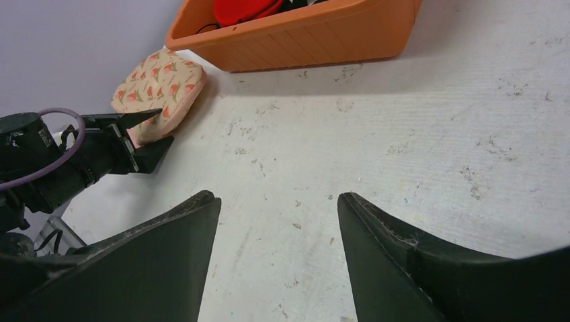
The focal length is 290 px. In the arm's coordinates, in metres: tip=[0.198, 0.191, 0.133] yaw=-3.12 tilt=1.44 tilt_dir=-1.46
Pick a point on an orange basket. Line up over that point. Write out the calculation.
Orange basket: at (335, 31)
Going straight down, the gripper lands at: (367, 250)
Offset right in the image ~ 0.020 m (as if seen from straight overhead; perspective puts the point's pixel left of the landing spot)
Offset up in the image ~ 0.201 m
Image right, in the arm's axes = (cos(yaw), sin(yaw)) = (cos(-3.12), sin(-3.12)) = (-1.000, -0.022)
Image up, in the arm's axes = (-sin(yaw), cos(yaw)) = (0.022, -1.000)
Move = offset right * image right + offset up * image up = 0.020 * (-1.000, -0.022) + 0.201 * (0.022, -1.000) = (-0.016, -0.201) m
Target = tip + move = (0.198, 0.191) + (-0.016, -0.201) = (0.182, -0.010) m
Distance to move = sqrt((-0.016)**2 + (-0.201)**2) = 0.202 m
Lined up before the move (within 0.02 m)? 0.202 >= 0.02, so no
